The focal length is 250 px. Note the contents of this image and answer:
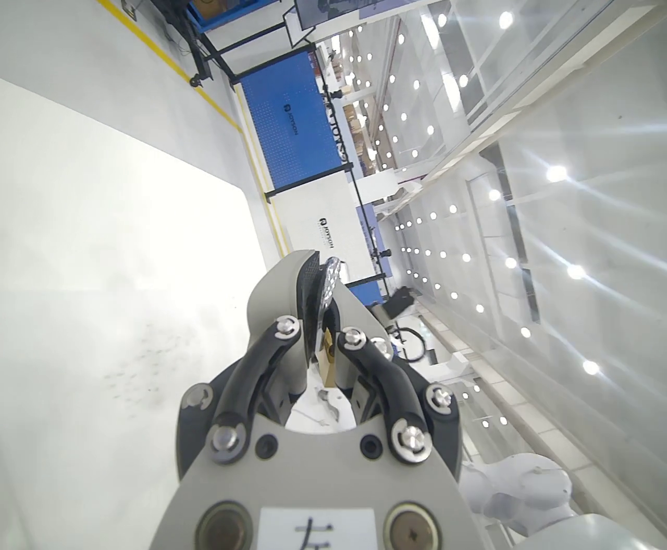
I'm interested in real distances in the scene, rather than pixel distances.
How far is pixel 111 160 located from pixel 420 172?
655.6cm

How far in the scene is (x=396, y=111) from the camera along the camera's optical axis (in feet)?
20.820

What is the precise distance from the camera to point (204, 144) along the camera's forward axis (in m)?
1.994

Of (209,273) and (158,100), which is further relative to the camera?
(158,100)

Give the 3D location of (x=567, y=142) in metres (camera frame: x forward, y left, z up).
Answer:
(3.248, -3.466, 1.887)

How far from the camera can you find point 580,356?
378.6cm

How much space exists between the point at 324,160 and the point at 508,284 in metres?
4.420

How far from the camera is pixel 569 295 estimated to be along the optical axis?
3.784 m

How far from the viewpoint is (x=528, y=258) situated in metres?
4.351

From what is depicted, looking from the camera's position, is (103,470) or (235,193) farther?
(235,193)

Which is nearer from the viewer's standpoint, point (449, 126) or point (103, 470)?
point (103, 470)

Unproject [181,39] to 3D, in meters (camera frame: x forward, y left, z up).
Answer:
(2.019, 1.257, 2.078)

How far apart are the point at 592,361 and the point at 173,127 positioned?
20.034 ft

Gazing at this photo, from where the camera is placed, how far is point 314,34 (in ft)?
8.936

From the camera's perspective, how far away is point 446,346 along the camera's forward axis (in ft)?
22.037

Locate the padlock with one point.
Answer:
(330, 285)

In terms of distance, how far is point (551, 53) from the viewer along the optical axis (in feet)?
9.574

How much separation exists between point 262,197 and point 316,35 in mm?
1977
